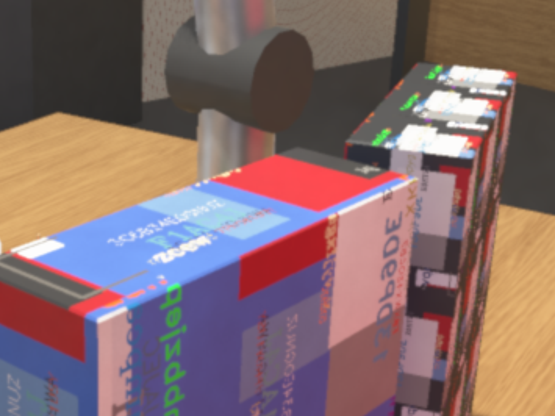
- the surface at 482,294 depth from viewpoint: 619 mm
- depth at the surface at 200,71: 778 mm
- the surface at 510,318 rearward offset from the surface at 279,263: 468 mm
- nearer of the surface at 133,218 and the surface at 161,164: The surface at 133,218
